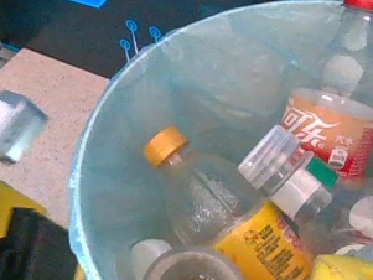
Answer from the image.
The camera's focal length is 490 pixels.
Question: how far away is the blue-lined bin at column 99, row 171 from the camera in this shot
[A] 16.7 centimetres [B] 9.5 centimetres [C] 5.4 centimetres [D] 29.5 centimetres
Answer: [D]

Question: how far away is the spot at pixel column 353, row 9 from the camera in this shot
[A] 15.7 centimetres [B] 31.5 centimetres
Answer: [B]

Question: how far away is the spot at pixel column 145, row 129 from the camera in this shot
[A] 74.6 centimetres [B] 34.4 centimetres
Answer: [B]

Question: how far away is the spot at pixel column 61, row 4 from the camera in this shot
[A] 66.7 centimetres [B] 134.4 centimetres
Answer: [A]

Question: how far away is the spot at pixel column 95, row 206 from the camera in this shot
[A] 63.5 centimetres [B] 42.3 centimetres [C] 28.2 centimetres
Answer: [C]

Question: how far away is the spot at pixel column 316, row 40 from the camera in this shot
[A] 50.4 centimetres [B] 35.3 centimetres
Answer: [B]

